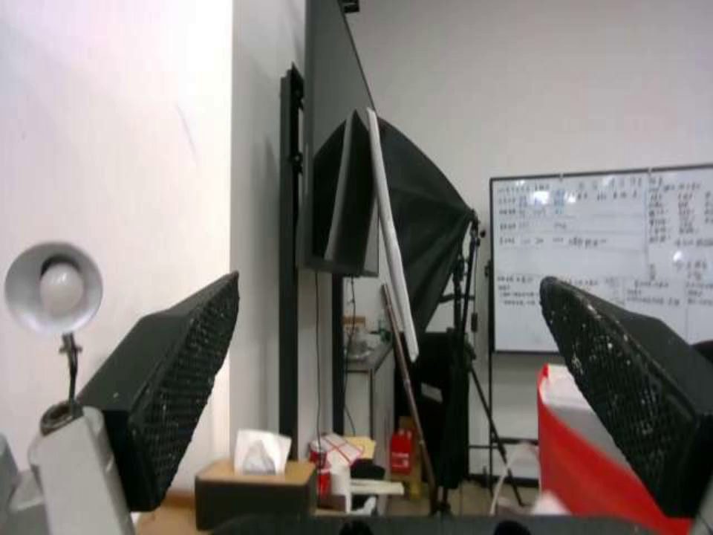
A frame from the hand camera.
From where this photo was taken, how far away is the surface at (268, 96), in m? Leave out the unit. 1.03
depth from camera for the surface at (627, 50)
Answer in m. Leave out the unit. 2.30
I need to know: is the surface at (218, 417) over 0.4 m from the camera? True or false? True.
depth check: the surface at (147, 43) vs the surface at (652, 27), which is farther surface at (652, 27)
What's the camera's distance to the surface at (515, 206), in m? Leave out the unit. 2.32
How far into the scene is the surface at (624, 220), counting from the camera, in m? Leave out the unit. 2.17
